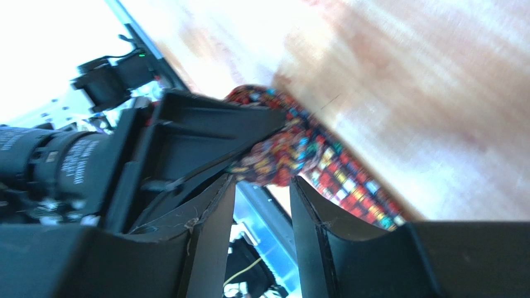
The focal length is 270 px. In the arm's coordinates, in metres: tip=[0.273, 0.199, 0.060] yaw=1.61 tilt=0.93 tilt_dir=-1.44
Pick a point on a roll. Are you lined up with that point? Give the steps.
Roll: pixel (267, 162)
Where the gripper would land if lowered straight down: (323, 136)
Error right in the picture ≈ -0.010 m
Error up in the picture ≈ -0.010 m
Picture right, in the arm's axes = (cos(yaw), sin(yaw)) = (cos(1.61), sin(1.61)) = (-0.039, 0.999)
Picture up, in the arm's axes = (-sin(yaw), cos(yaw)) = (-0.999, -0.039)
Move = error right * picture right + error up * picture up = -0.010 * (-0.039, 0.999) + (-0.010) * (-0.999, -0.039) = (0.010, -0.010) m
Goal = tip + move = (0.273, 0.199) + (0.010, -0.010) = (0.283, 0.189) m
Distance to move = sqrt(0.010^2 + (-0.010)^2) = 0.014 m
Lined up (within 0.02 m)? 0.014 < 0.02, so yes
